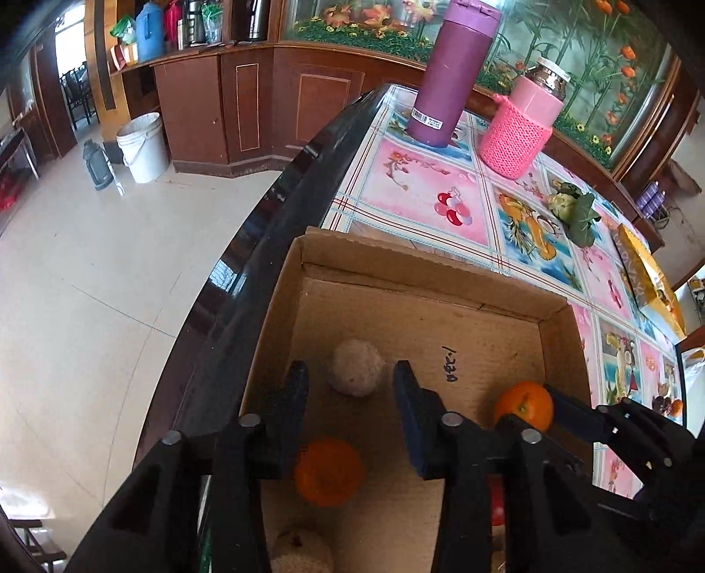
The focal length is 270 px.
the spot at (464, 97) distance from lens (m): 0.24
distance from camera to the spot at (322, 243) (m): 0.14
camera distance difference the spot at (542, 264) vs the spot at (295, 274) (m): 0.08
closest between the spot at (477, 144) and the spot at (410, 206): spot at (410, 206)
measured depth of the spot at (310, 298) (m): 0.16
